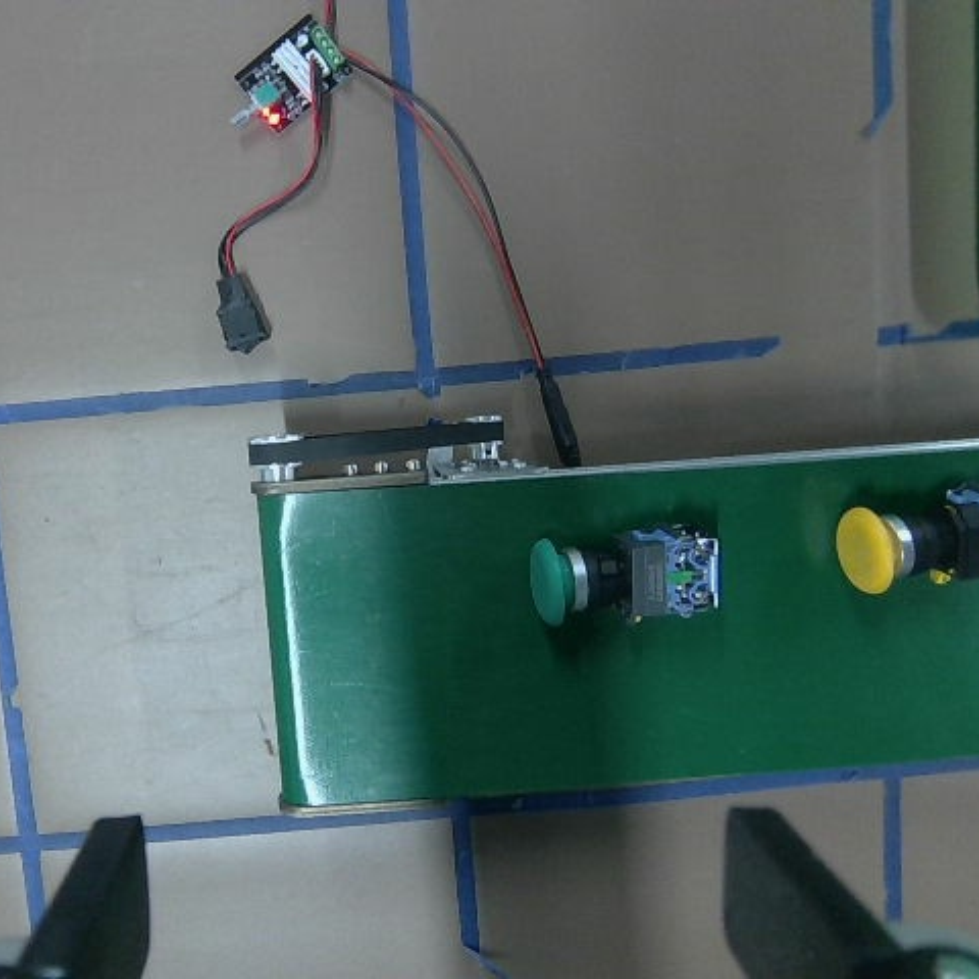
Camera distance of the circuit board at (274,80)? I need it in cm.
47.4 cm, roughly.

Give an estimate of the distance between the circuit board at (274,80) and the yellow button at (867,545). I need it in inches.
Estimated: 14.0 in.

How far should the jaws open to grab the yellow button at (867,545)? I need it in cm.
Around 2.7 cm, I'd say.

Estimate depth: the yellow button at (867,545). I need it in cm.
Somewhere near 41.6 cm.

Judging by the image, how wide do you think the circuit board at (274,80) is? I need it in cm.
Maybe 3.2 cm.

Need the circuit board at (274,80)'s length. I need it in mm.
About 51 mm.

